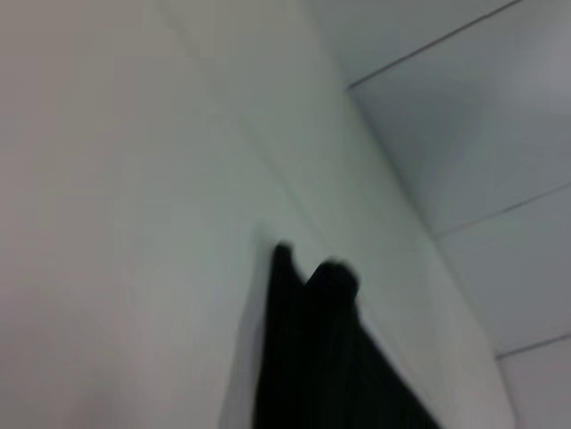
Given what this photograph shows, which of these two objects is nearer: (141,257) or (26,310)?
(26,310)

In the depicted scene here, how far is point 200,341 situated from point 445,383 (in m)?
0.543

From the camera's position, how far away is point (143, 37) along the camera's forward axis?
32.7cm

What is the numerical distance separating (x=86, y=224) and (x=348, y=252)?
1.206 feet

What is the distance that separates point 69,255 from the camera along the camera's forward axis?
200 millimetres

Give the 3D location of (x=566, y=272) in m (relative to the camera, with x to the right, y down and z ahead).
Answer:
(0.597, 0.113, 1.141)

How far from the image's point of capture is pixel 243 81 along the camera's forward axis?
0.469 meters

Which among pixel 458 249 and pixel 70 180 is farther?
pixel 458 249

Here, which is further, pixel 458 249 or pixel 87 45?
pixel 458 249

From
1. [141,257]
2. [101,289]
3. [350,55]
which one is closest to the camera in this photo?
[101,289]

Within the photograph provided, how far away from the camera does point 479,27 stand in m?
0.916

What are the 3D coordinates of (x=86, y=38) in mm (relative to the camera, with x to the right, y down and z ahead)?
(-94, -88, 269)

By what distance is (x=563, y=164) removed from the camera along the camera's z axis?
1023mm

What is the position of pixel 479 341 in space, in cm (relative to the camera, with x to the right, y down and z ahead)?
(42.3, 26.2, 115.8)

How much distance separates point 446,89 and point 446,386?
20.81 inches

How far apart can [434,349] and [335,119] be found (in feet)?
1.132

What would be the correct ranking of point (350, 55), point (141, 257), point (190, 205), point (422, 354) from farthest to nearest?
1. point (350, 55)
2. point (422, 354)
3. point (190, 205)
4. point (141, 257)

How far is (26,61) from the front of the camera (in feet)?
0.727

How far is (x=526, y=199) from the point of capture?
106.9 cm

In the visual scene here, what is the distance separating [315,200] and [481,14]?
580mm

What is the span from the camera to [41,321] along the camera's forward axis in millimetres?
177

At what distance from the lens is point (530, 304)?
1.194 meters

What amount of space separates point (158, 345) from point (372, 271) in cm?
41.4
